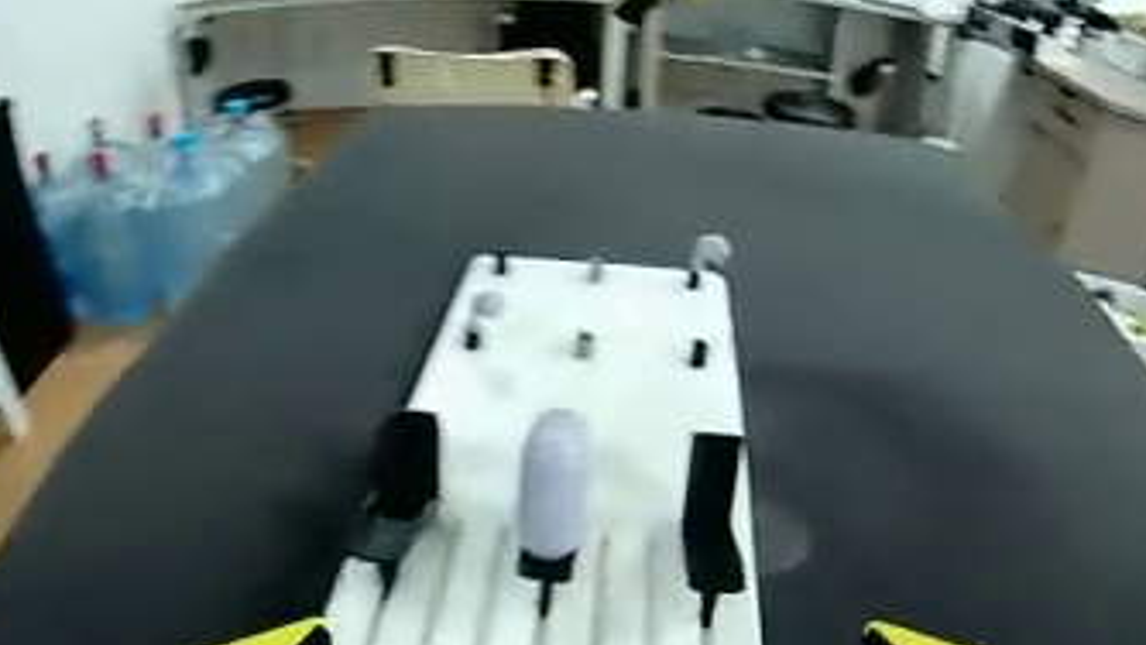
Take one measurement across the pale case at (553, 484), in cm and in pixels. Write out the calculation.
Real span ≈ 5.3 cm
Edge pixels: (548, 561), (559, 410)
Span in the image = √((559 - 548)² + (561 - 410)²) = 151 px
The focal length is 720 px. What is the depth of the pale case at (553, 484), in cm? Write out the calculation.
Distance from the camera = focal length × real span / span in the image = 720 × 5.3 / 151 = 25.3 cm
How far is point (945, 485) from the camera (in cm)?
32.0
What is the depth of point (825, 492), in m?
0.315
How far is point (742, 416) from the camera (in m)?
0.355
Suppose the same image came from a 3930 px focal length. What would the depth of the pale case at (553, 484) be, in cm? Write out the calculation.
Distance from the camera = focal length × real span / span in the image = 3930 × 5.3 / 151 = 137.9 cm
